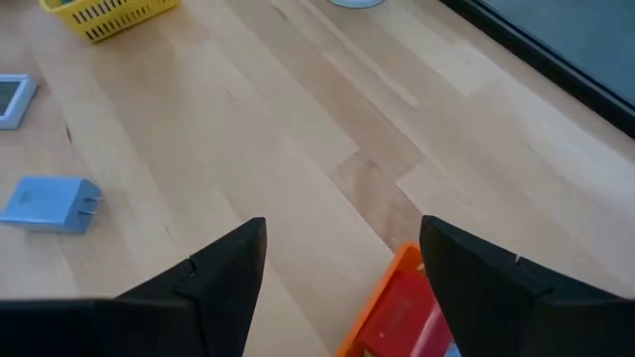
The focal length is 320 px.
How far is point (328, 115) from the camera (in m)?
0.351
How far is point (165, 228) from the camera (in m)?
0.293
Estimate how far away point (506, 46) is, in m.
0.397
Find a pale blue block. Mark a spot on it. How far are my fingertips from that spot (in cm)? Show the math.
Where the fingertips would meet: at (347, 232), depth ~ 10.9 cm
Pale blue block: at (54, 201), depth ~ 27.4 cm
Forward = object depth - fingertip depth = 27.4 - 10.9 = 16.5 cm
Right of the fingertips ~ -23.5 cm
Down from the fingertips ~ 0.2 cm
Distance = sqrt(forward**2 + right**2 + down**2) = sqrt(16.5**2 + (-23.5)**2 + 0.2**2) = 28.7 cm
